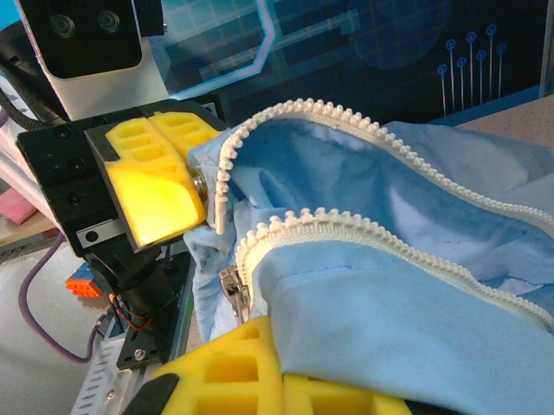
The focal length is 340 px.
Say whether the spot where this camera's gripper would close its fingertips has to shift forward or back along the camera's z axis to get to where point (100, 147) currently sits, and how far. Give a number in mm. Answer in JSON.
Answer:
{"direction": "forward", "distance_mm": 31}

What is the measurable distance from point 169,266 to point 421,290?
0.508 meters

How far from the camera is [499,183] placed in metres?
0.418

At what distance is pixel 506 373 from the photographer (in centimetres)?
6.1

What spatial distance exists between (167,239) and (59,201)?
0.073 metres

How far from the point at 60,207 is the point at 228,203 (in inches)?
3.90

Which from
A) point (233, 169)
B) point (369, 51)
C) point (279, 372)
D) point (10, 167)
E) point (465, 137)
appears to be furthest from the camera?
point (369, 51)

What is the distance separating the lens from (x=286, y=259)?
0.262 ft

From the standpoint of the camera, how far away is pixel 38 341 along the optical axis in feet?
1.732

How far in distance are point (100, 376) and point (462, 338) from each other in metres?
0.487

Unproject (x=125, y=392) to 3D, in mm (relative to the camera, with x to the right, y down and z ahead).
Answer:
(-180, 214, 394)

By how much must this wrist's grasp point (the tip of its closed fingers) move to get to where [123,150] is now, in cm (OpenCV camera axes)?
(-5.8, -5.6, 3.0)

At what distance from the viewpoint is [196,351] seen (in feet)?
0.239

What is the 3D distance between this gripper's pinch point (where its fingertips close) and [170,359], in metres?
0.377

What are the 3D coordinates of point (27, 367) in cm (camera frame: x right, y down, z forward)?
(-36.5, 22.8, 48.8)

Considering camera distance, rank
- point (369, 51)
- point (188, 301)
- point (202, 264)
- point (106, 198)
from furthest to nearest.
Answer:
1. point (369, 51)
2. point (188, 301)
3. point (106, 198)
4. point (202, 264)

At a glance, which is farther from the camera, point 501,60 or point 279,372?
point 501,60

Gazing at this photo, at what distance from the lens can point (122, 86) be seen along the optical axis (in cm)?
16.3

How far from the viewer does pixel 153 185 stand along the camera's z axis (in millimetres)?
111

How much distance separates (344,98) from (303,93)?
8.1 centimetres

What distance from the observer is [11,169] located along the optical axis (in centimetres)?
38.6

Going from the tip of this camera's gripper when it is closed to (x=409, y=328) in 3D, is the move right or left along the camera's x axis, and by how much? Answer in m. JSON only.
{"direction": "right", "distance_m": 0.023}

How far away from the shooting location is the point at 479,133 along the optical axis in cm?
53.2

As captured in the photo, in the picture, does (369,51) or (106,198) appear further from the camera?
(369,51)

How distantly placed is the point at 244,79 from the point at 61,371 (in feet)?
1.809

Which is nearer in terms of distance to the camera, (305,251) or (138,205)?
(305,251)

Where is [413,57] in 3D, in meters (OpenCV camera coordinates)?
(0.250, -0.285, 0.623)
